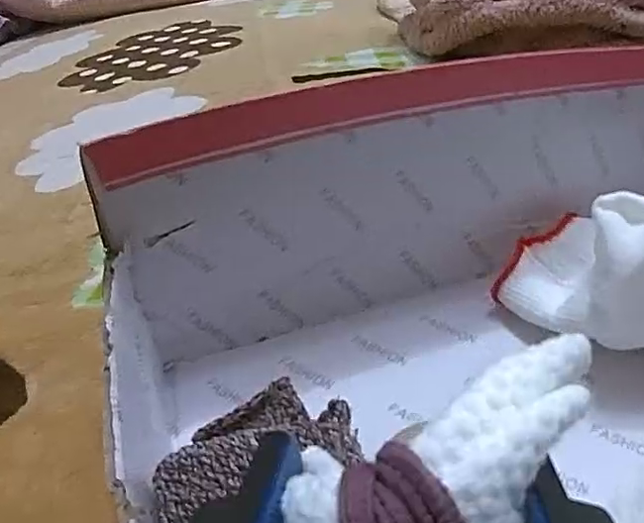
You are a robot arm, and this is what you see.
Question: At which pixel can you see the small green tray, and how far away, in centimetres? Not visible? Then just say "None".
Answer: None

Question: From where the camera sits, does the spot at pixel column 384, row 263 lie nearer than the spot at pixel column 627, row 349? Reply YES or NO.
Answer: NO

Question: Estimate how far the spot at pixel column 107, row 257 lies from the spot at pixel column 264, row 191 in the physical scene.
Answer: 5.3 cm

